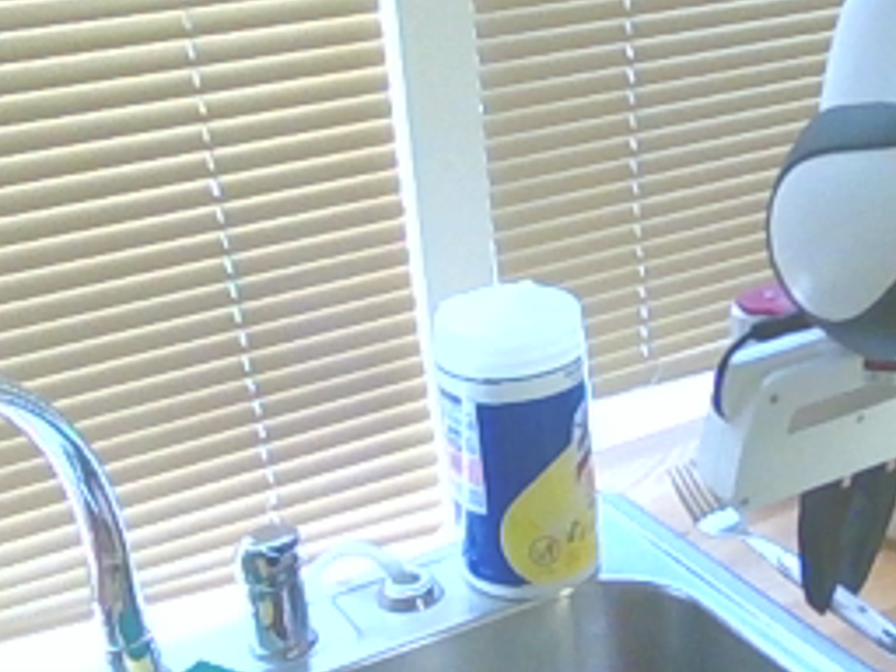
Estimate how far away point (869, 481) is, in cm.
74.4
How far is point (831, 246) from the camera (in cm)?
52.4
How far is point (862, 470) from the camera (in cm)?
73.2
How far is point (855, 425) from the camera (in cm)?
70.1
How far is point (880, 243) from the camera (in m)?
0.509
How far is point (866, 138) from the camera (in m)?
0.512
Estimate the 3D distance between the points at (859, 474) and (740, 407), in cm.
10.8
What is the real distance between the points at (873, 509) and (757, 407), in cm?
13.3
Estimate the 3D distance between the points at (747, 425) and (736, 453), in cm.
1.6
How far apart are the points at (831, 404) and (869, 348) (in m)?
0.143
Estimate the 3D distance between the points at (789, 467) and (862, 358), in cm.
6.5
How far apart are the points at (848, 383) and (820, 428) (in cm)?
2.7
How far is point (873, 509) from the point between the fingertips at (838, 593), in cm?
6.2
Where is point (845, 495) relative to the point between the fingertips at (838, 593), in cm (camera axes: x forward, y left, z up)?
-5.2, 0.6, 6.0
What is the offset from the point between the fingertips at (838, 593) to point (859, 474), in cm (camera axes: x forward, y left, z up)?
-5.3, -0.1, 7.1
